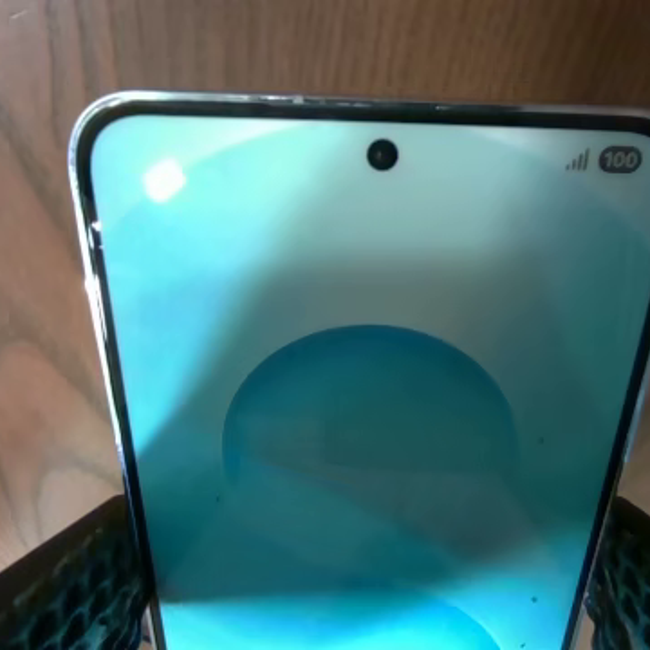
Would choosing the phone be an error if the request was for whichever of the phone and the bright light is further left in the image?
yes
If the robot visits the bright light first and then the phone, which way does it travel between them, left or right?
right
